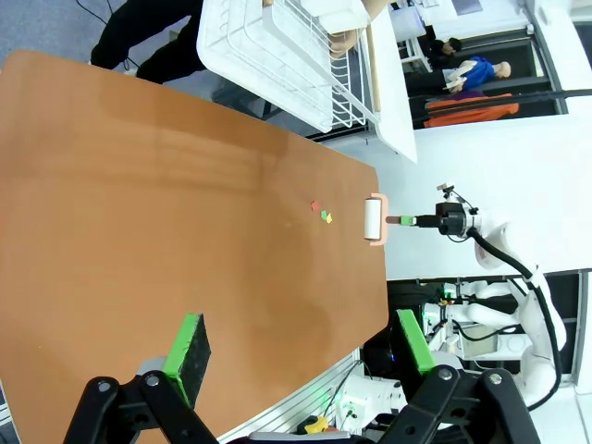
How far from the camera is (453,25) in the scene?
8.950 ft

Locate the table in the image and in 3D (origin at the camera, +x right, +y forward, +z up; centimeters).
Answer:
[166, 214], at (-19.2, 47.6, 1.9)

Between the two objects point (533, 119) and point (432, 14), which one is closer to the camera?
point (533, 119)

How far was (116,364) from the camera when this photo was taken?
367 mm

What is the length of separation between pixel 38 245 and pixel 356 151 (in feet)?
6.523

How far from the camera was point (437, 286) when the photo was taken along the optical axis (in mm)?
2116

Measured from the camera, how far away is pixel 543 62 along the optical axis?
2300mm

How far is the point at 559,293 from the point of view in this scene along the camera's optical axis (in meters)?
2.264

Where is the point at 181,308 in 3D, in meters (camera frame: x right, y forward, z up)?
(-0.172, 0.476, -0.123)

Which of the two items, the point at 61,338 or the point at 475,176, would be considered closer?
the point at 61,338

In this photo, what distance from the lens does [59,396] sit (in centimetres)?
29.1

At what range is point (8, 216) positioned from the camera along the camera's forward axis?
27.8 cm

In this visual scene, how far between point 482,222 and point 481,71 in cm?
222.0

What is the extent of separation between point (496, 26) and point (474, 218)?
118.25 inches

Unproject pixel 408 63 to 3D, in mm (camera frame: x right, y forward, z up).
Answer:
(988, 2593, 1436)

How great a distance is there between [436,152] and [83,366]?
78.62 inches

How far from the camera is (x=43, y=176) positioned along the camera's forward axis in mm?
318

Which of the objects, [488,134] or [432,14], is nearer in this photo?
[488,134]
